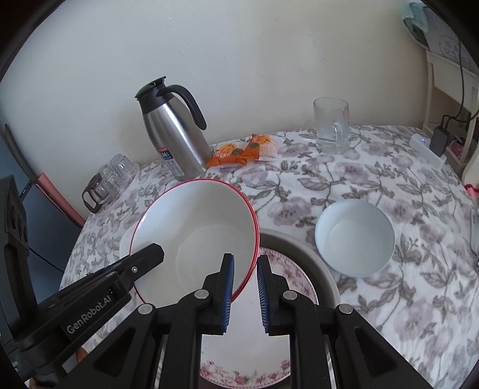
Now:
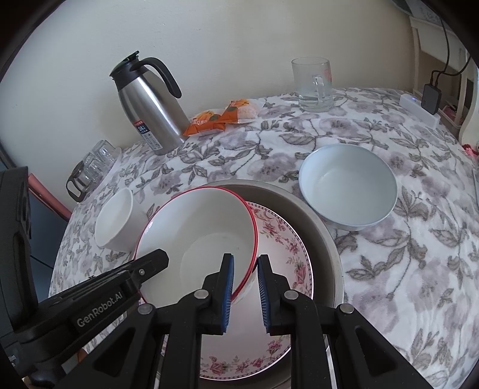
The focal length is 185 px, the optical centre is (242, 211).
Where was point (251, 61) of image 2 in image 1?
[273, 94]
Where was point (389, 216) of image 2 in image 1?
[386, 264]
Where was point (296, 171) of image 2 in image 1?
[311, 217]
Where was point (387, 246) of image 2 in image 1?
[381, 288]
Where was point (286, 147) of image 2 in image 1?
[304, 191]
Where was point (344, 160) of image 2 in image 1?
[354, 213]
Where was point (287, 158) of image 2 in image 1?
[304, 203]
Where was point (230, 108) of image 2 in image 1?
[252, 144]
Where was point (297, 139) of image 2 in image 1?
[314, 185]
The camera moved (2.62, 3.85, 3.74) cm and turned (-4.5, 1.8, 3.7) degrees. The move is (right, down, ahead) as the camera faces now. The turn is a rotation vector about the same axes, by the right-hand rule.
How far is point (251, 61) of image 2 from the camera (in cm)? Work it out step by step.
Match in image 1: (273, 94)
Lens distortion: too large to triangulate
Estimated depth ≈ 37.4 cm
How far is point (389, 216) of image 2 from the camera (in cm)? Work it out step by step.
Match in image 1: (386, 264)
Lens distortion: too large to triangulate
Estimated depth ≈ 17.7 cm
